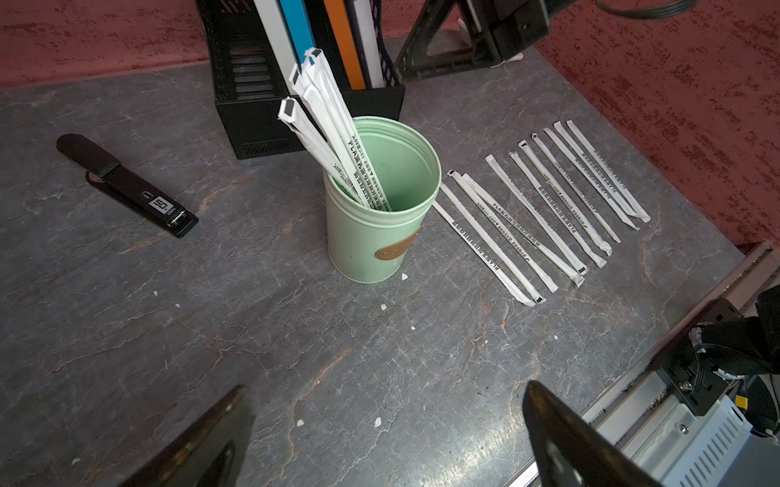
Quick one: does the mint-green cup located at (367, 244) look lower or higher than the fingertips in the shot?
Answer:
higher
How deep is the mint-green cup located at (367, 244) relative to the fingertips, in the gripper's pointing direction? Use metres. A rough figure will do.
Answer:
0.17 m
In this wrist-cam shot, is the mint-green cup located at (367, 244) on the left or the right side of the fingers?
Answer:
left
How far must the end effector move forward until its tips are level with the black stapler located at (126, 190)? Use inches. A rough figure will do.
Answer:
9 in
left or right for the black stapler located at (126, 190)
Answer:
left
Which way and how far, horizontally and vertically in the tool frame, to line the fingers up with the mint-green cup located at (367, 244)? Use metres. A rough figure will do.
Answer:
0.02 m to the left, 0.03 m down
